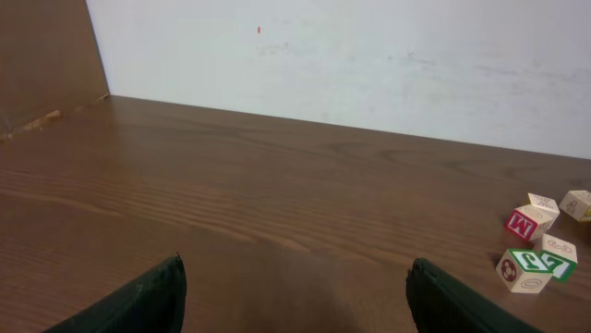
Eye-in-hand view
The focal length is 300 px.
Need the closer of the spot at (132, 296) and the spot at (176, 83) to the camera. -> The spot at (132, 296)
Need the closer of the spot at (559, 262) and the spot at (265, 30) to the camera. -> The spot at (559, 262)
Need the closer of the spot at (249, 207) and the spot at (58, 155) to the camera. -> The spot at (249, 207)
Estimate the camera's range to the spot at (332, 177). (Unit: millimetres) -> 444 mm
